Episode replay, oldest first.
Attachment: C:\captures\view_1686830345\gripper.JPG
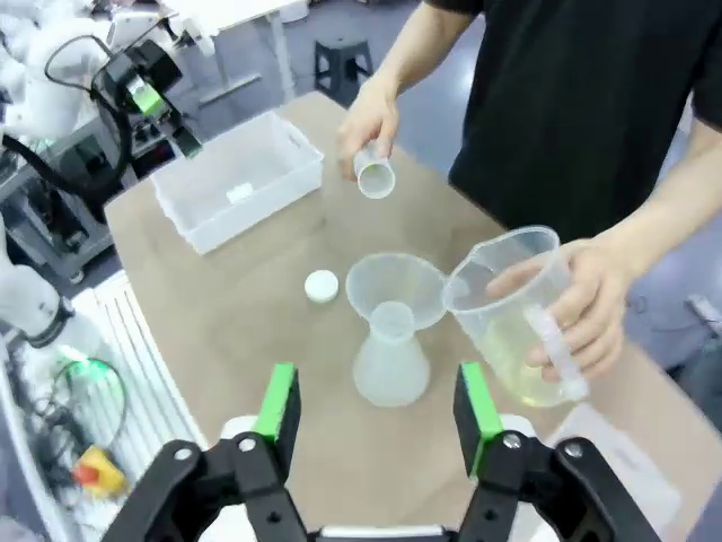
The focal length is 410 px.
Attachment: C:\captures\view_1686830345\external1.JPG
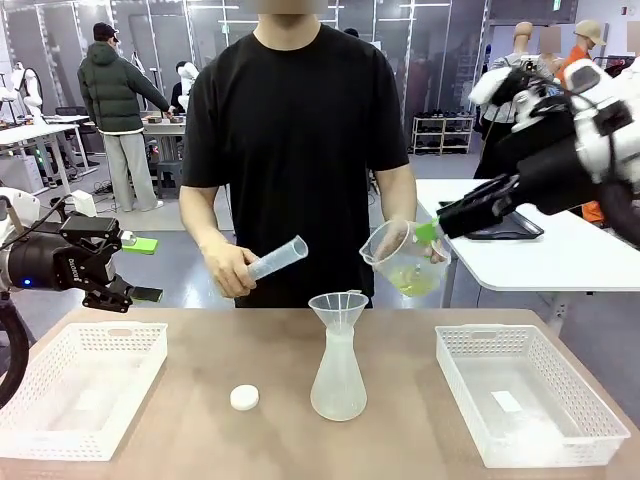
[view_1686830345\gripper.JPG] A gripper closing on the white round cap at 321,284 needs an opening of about 2.1 inches.
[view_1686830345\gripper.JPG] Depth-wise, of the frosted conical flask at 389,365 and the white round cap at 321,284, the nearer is the frosted conical flask.
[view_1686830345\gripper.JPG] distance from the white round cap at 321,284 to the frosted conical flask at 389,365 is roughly 8.0 inches
